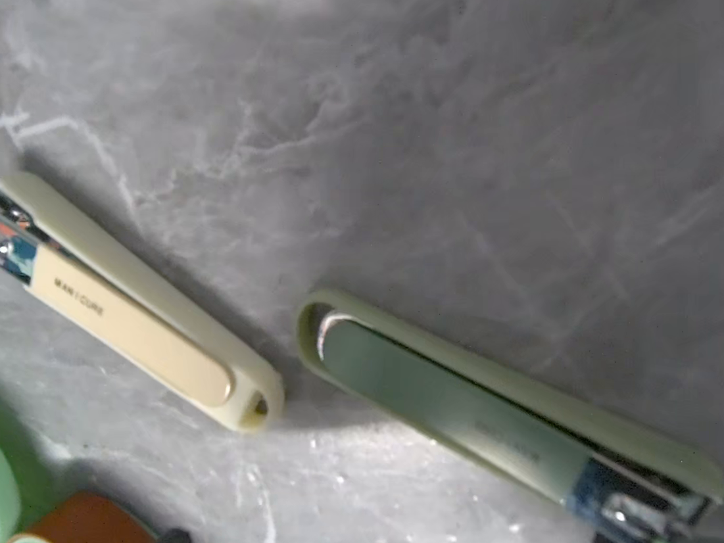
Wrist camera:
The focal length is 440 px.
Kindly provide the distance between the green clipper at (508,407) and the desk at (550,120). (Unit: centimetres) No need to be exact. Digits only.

5

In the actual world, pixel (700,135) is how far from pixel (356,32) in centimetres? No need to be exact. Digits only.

6

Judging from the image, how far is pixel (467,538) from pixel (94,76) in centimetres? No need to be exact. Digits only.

13

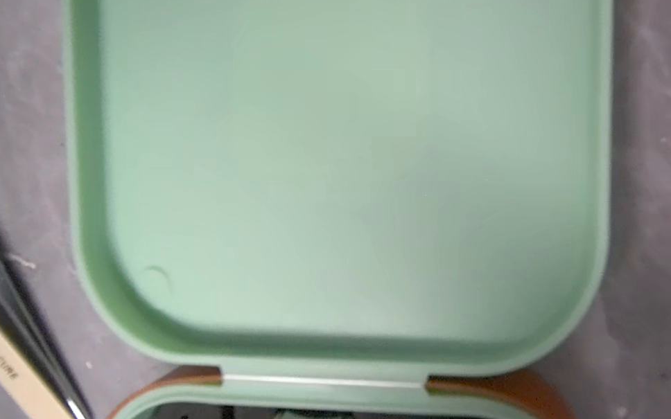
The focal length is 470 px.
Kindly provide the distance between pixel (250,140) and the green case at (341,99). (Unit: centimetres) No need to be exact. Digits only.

2

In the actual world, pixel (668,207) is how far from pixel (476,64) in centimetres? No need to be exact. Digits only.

5

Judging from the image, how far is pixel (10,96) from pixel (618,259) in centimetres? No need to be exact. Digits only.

14

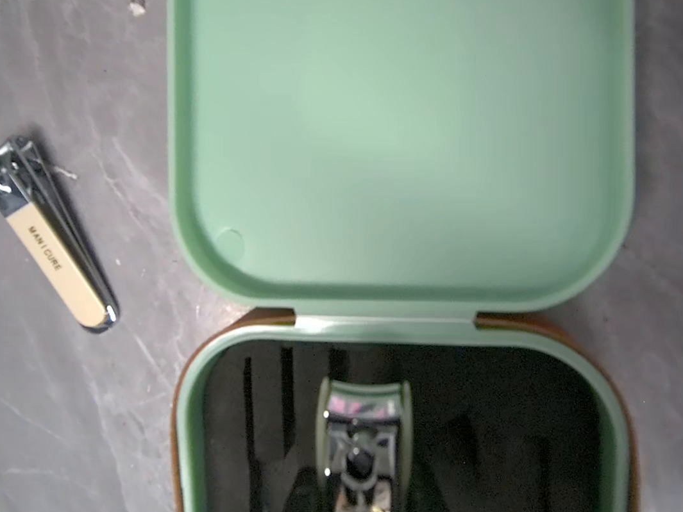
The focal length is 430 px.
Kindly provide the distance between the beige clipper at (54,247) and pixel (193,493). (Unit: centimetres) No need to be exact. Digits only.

8

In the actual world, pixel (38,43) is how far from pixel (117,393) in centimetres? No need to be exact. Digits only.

10

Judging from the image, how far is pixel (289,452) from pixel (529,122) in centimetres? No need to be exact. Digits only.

10

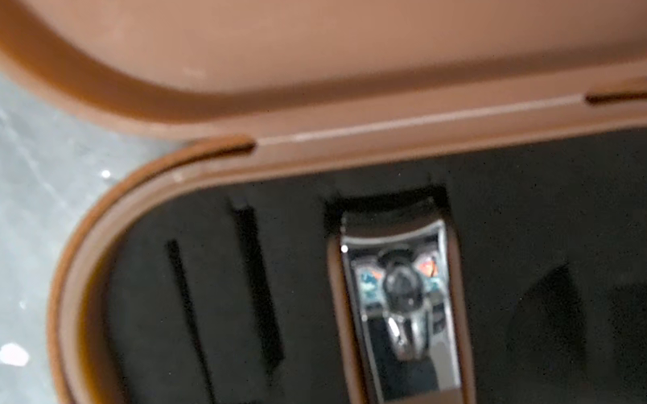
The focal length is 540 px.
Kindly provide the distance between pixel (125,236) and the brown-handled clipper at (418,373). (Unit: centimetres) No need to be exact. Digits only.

5

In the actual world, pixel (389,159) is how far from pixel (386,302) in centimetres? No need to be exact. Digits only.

2

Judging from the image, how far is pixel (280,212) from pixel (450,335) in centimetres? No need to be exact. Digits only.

3

